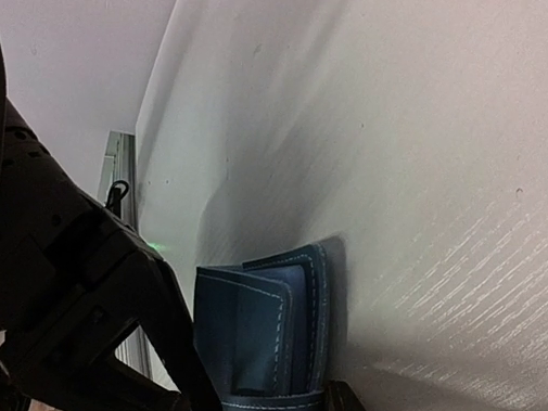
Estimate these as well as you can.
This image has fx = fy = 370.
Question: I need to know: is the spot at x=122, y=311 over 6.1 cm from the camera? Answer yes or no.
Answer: yes

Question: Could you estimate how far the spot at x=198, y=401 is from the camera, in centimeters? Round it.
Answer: approximately 11 cm

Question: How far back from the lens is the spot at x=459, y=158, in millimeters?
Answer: approximately 73 mm

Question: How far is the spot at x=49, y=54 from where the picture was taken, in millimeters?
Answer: approximately 401 mm

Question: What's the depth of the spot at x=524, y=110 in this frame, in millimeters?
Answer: approximately 60 mm

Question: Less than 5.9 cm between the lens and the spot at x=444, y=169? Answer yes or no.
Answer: no

